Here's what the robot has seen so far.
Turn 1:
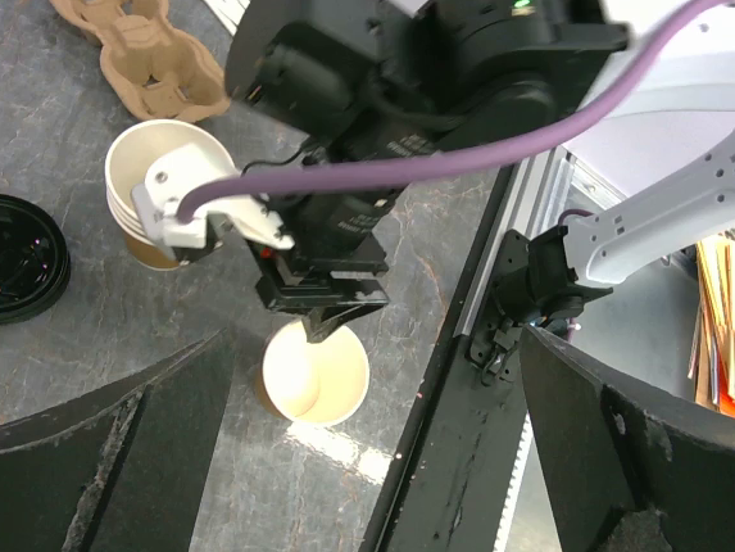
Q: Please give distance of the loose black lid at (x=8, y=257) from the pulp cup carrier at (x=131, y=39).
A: approximately 0.238m
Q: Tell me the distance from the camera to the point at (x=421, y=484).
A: approximately 0.503m
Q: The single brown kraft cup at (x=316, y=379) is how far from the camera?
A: approximately 0.478m
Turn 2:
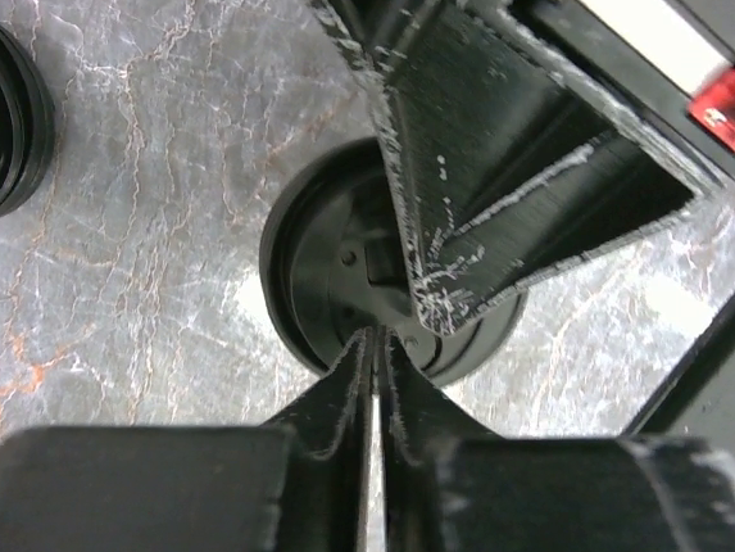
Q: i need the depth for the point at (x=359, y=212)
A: approximately 0.145m
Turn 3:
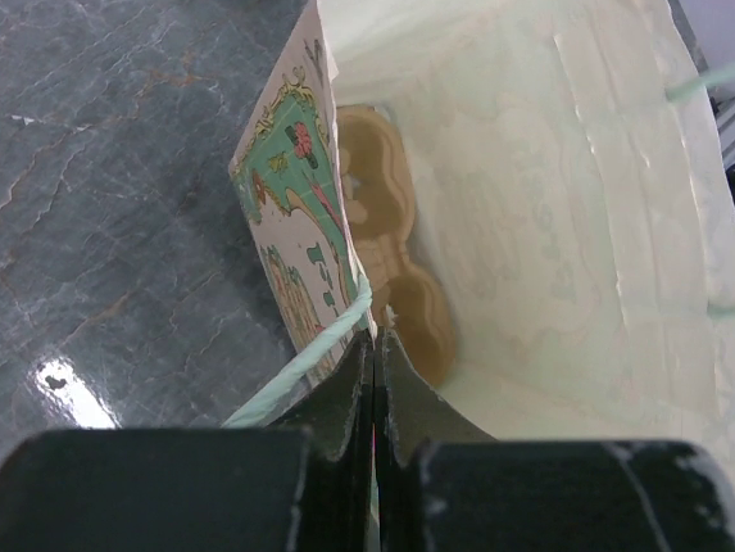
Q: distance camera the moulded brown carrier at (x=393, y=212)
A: approximately 0.306m
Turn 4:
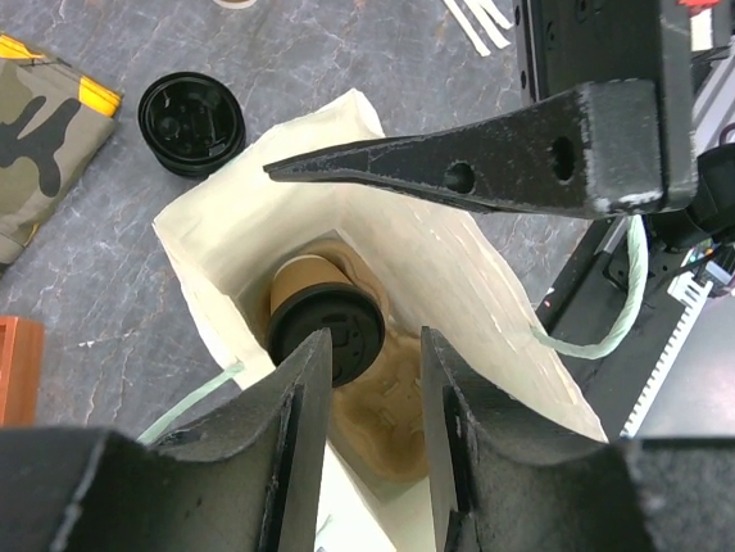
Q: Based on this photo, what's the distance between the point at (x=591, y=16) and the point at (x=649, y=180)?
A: approximately 0.039m
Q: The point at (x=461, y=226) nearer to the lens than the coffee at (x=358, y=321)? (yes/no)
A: yes
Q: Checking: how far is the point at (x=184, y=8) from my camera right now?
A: approximately 0.544m
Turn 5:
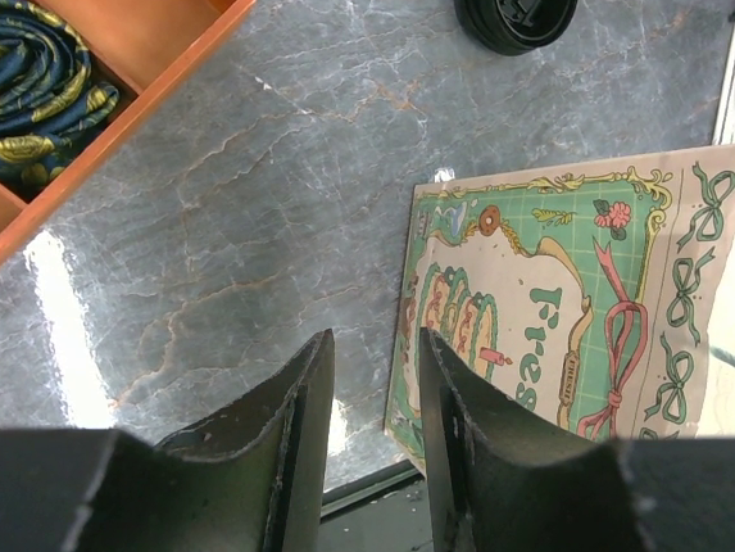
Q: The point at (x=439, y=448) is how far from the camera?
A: approximately 0.095m
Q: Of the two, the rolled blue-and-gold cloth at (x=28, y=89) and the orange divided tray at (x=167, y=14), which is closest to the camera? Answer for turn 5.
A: the rolled blue-and-gold cloth
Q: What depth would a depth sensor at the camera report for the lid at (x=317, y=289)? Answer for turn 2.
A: approximately 0.149m
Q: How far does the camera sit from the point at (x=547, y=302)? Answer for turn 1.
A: approximately 0.525m
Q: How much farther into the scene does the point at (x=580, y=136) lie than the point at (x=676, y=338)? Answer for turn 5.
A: approximately 0.310m
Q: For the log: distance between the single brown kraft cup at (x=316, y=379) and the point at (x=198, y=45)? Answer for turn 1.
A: approximately 0.354m
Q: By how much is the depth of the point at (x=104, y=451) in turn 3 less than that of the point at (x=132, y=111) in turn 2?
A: 0.196m
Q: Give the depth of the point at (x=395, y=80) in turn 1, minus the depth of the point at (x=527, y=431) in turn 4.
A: 0.144m
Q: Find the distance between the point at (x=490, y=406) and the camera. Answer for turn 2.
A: approximately 0.284m
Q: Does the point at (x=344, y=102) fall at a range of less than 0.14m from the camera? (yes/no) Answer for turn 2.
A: no
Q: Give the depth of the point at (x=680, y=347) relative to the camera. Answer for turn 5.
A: approximately 0.174m
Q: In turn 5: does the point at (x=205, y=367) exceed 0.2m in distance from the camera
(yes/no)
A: yes
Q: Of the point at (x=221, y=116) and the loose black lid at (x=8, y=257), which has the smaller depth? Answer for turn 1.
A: the loose black lid at (x=8, y=257)
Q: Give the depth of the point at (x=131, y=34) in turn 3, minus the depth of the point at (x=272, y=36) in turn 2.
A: 0.147m
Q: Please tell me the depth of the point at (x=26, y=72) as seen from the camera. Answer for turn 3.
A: approximately 0.346m
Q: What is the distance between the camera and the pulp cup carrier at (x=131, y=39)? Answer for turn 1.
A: approximately 0.480m
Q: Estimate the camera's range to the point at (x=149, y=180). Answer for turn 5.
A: approximately 0.328m
